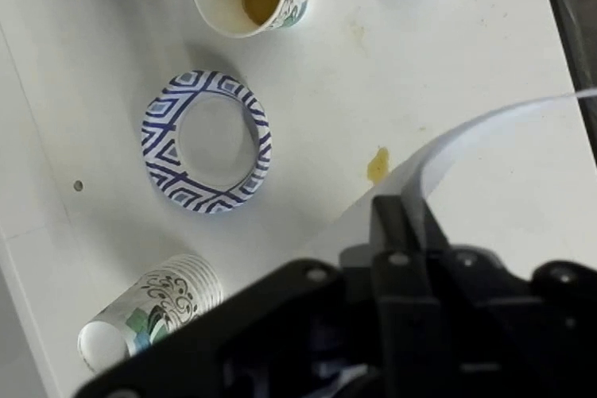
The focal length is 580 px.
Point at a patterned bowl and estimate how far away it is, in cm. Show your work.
Position in the image: (207, 137)
Opposite edges: (186, 73), (226, 211)
Span in pixels = √((226 - 186)² + (211 - 73)²) = 144 px
Real span ≈ 14.9 cm
Distance = focal length · real span / span in pixels = 580 · 14.9 / 144 = 60.0 cm
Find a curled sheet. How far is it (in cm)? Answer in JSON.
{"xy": [411, 190], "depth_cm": 16.5}
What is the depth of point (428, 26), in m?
0.550
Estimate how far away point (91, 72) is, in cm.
68.0
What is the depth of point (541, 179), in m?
0.544
